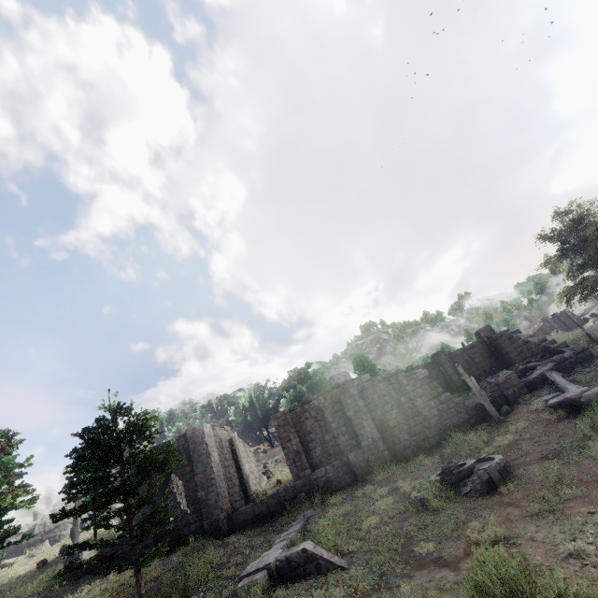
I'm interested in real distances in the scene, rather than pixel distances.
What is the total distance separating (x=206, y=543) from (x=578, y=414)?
64.1 ft

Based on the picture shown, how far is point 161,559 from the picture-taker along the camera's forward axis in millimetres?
16719

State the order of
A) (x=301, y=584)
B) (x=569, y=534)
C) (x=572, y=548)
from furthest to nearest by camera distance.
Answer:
(x=301, y=584) > (x=569, y=534) > (x=572, y=548)

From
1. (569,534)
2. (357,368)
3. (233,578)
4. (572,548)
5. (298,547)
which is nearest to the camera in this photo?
(572,548)

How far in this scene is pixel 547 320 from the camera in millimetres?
79688

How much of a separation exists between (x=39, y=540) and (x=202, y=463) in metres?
41.0

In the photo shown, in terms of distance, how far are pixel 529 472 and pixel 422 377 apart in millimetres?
9408

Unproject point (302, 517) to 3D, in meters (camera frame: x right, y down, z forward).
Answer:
(0.17, 11.45, 15.70)

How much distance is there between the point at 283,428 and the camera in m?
20.8

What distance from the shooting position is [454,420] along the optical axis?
18.9 m

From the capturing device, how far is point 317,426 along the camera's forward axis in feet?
67.7

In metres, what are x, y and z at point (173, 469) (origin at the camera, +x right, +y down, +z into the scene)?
(-8.72, 11.83, 20.75)

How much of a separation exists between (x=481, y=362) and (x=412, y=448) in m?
14.2

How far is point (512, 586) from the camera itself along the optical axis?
584cm

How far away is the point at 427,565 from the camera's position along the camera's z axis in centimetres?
819

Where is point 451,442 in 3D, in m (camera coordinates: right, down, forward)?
(8.53, 8.00, 16.69)

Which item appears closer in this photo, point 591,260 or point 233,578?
point 233,578

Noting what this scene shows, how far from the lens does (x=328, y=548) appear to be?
11.1 m

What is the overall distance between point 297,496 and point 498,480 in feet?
40.0

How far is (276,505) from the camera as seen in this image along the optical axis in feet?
62.0

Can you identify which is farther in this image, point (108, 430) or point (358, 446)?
point (358, 446)

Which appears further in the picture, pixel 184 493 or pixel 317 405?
pixel 184 493

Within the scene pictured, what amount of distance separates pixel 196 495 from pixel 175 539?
2.58 metres
